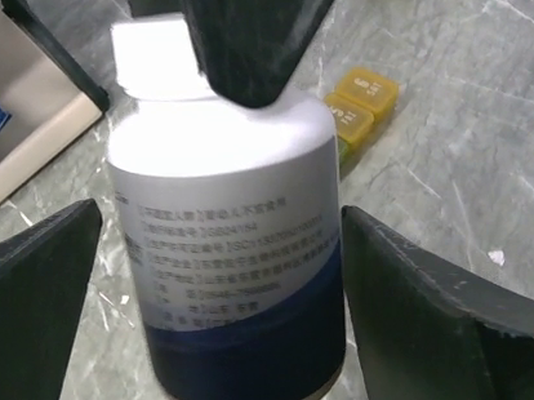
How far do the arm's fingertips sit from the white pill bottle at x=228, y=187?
5.9 cm.
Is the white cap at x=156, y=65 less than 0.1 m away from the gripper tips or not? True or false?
True.
